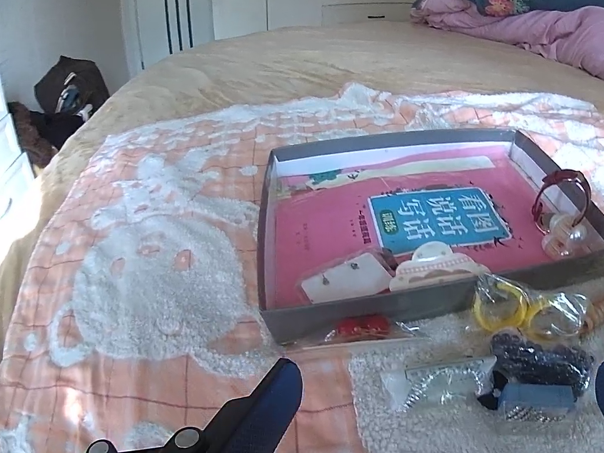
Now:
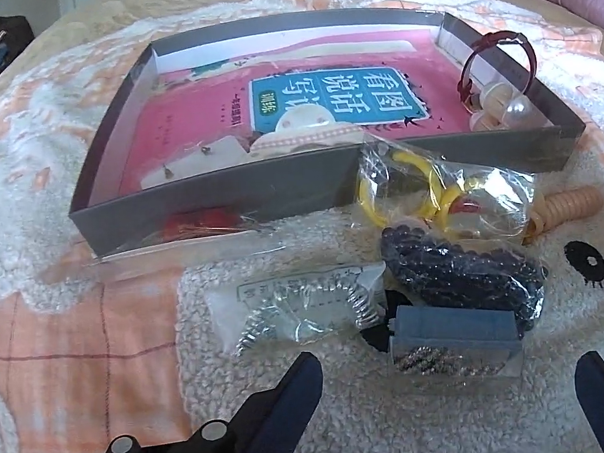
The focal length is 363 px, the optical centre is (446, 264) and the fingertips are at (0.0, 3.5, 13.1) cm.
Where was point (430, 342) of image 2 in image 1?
[522, 403]
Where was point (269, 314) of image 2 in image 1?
[425, 387]
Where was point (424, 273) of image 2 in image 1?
[519, 363]
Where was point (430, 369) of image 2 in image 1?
[521, 419]
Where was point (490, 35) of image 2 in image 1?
[555, 173]
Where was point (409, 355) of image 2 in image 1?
[509, 411]
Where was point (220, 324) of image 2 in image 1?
[392, 393]
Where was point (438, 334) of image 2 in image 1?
[527, 399]
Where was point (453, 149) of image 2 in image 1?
[535, 276]
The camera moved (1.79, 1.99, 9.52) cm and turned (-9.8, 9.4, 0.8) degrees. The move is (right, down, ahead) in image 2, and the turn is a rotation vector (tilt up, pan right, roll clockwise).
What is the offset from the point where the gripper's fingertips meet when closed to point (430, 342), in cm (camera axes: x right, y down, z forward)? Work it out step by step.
Same point in image 1: (522, 403)
Lens distortion: too large to triangulate
Depth ≈ 11.5 cm
Right of the camera = (x - centre x) * depth / focal length = (430 - 446) * 11.5 / 363 = -0.5 cm
Down from the camera = (y - centre y) * depth / focal length = (342 - 264) * 11.5 / 363 = 2.5 cm
From the fingertips = (right, down, depth) - fingertips = (-0.5, 2.5, 11.5) - (0.0, 3.5, 13.1) = (-0.5, -1.0, -1.6) cm
Between the fingers? maybe
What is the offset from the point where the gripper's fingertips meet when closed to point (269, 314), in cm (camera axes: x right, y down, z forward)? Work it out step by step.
Same point in image 1: (425, 387)
Lens distortion: too large to triangulate
Depth ≈ 12.1 cm
Right of the camera ≈ -6.5 cm
Down from the camera ≈ 1.8 cm
From the fingertips = (right, down, depth) - fingertips = (-6.5, 1.8, 12.1) - (0.0, 3.5, 13.1) = (-6.5, -1.7, -1.0) cm
Between the fingers? no
